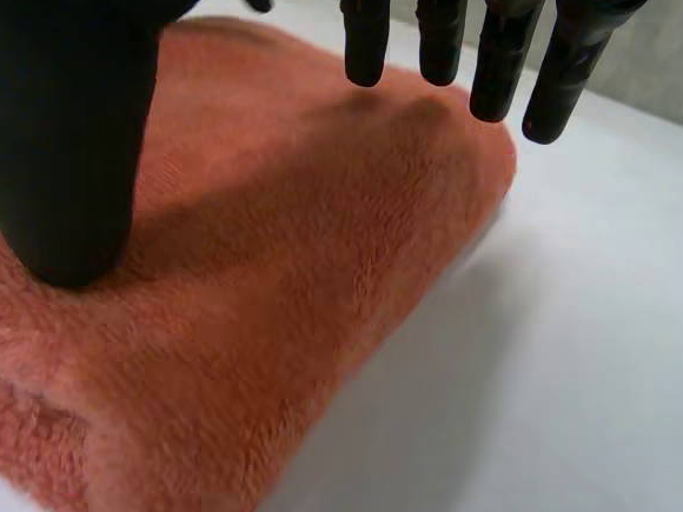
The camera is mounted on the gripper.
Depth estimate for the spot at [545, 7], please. 22.3 inches
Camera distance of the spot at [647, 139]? 18.0 inches
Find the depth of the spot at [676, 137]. 18.8 inches
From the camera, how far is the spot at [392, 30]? 25.8 inches
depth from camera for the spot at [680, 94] 20.2 inches
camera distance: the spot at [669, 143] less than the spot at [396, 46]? Yes
